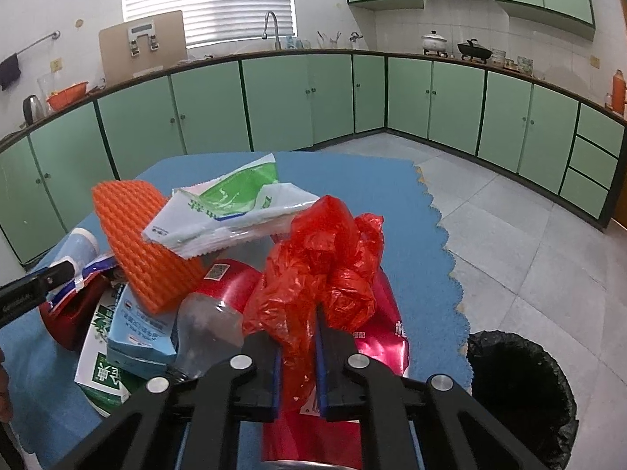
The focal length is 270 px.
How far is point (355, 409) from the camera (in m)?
0.064
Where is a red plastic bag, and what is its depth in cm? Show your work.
Position in the image: (328, 262)
Edges: (266, 266), (355, 329)
Size in pixels = sqrt((355 - 266)^2 + (329 - 266)^2) = 109 px
Real size: about 5.0 cm
Depth = focal length * real size / size in pixels = 270 * 5.0 / 109 = 12.4 cm
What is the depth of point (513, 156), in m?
1.406
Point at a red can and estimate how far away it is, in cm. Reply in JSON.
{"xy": [301, 446], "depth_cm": 9.1}
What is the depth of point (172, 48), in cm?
122.4
